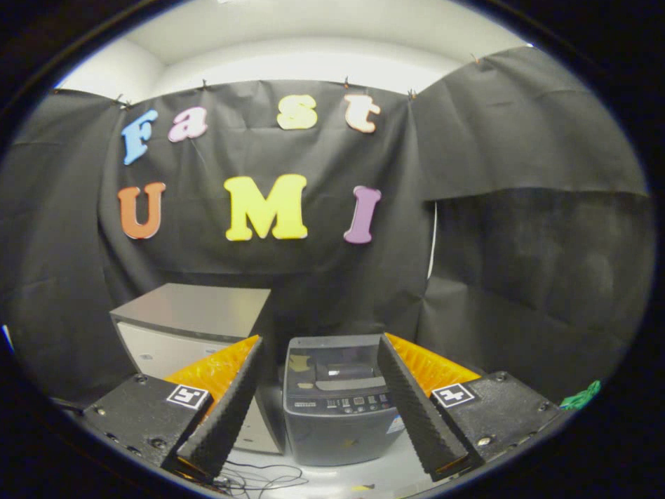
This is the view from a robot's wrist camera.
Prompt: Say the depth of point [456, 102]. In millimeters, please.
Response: 607

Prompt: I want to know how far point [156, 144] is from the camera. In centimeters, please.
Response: 72.1

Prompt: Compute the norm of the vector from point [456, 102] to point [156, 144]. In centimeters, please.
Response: 136.9

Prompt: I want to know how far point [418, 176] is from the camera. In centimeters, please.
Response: 92.4

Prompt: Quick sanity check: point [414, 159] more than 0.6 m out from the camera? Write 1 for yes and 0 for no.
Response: 1

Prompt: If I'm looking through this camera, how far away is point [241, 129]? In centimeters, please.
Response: 80.2

